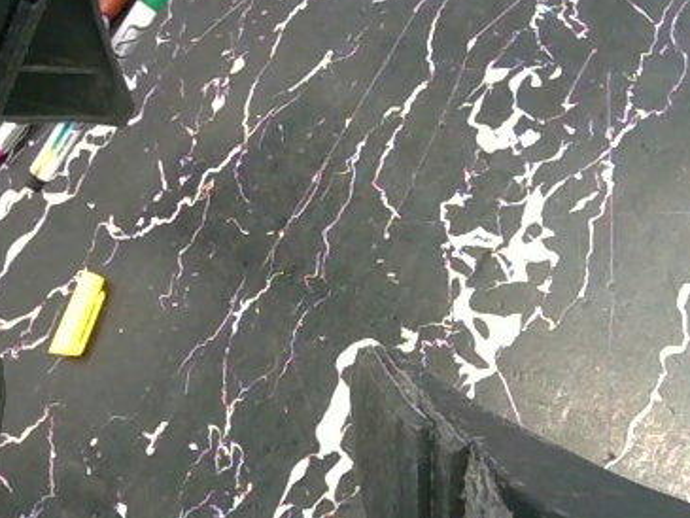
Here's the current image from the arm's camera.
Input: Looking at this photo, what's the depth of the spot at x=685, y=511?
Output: 7.5 cm
